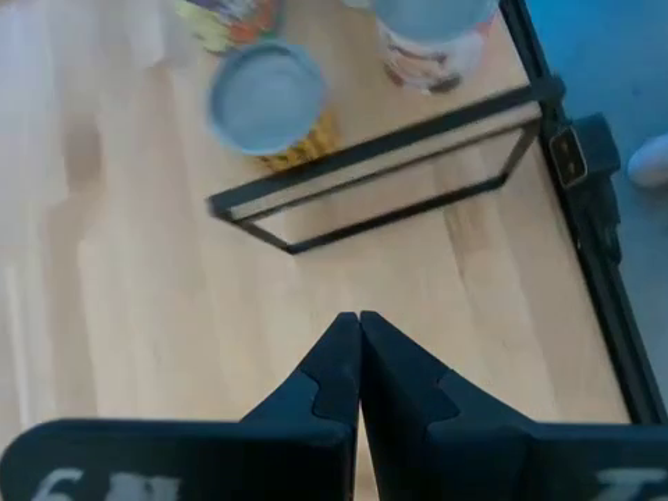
**The surface at 384,220: more than 30 inches from the lens or not?**
No

**Which is nearer to the camera, would you say: the surface at 231,121 or the surface at 621,34?**
The surface at 231,121

**Need depth of the surface at 227,96 from the camera.**
Roughly 9.6 inches

**how far away is the surface at 276,251 from the camera in this shot**
Roughly 17.2 inches

**How much distance separates the camera from the surface at 517,387?**
Roughly 15.2 inches

**Determine the distance from the surface at 621,34 to the surface at 227,96.**
Roughly 52.4 inches

**At what distance from the camera does the surface at 594,345 appear?**
Roughly 15.0 inches

**distance the surface at 594,345 and the surface at 384,220**
Roughly 8.1 inches

